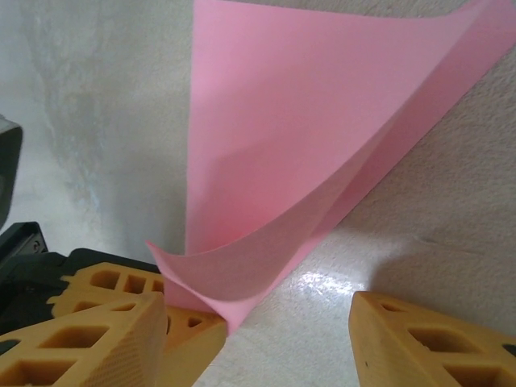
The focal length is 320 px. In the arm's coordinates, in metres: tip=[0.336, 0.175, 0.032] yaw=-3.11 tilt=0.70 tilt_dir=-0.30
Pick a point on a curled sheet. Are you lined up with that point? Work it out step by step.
Curled sheet: pixel (310, 100)
Spot straight below the gripper: (297, 277)
Gap right in the image ~ 0.004 m
Gap up in the image ~ 0.059 m
Image right, in the arm's axes = (cos(yaw), sin(yaw)) = (cos(-3.11), sin(-3.11)) = (-1.000, -0.032)
Image up, in the arm's axes = (-sin(yaw), cos(yaw)) = (0.032, -1.000)
Move = gap right * image right + gap up * image up = 0.004 * (-1.000, -0.032) + 0.059 * (0.032, -1.000) = (-0.002, -0.059) m
Target = tip + move = (0.336, 0.175) + (-0.002, -0.059) = (0.334, 0.116) m
Length of the move = sqrt((-0.002)**2 + (-0.059)**2) = 0.059 m
Lined up (within 0.02 m)? 0.059 >= 0.02, so no
